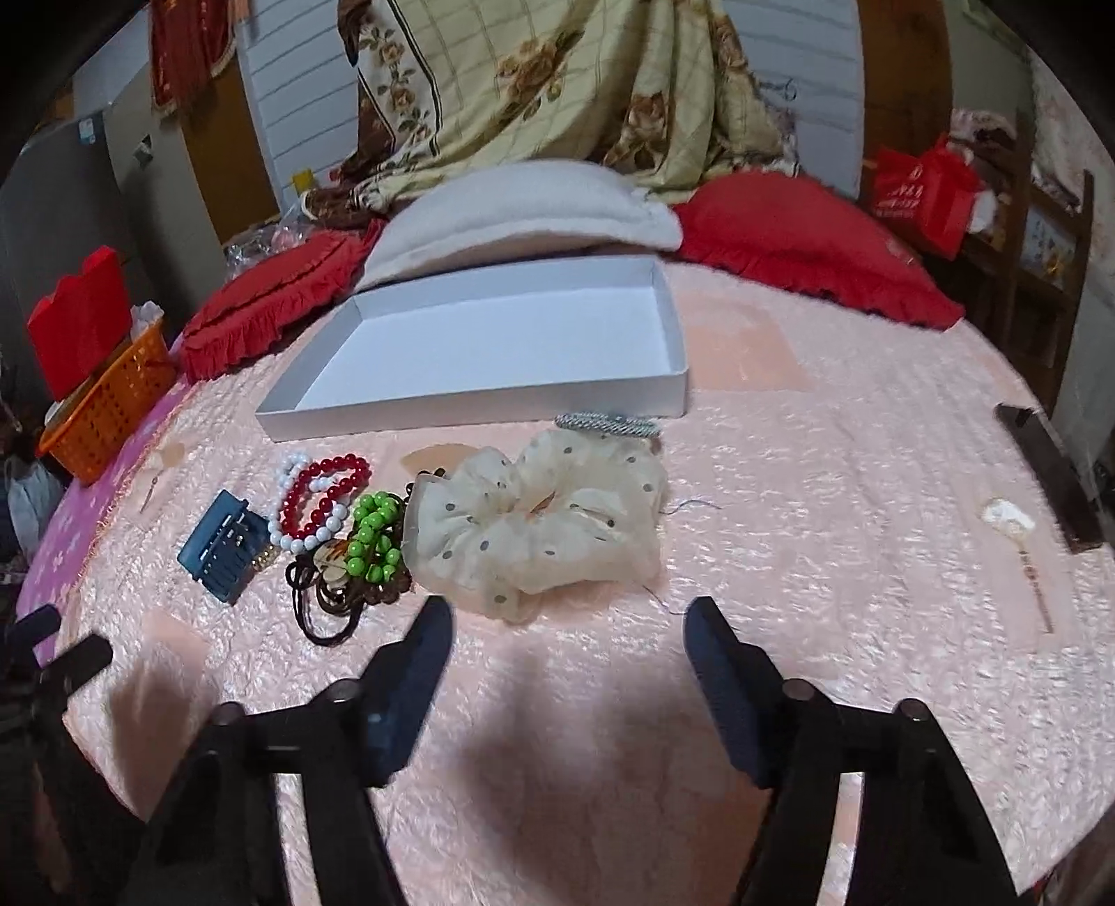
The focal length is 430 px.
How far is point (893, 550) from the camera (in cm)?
18.1
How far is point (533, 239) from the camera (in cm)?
42.1
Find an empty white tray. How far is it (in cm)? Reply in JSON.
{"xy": [670, 391], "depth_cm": 24.9}
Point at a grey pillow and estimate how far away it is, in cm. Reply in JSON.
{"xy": [516, 210], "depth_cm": 41.0}
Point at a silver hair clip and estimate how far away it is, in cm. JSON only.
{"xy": [607, 424], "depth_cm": 22.7}
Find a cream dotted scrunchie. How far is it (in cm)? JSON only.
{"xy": [541, 520], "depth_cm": 17.8}
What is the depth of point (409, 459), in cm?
27.0
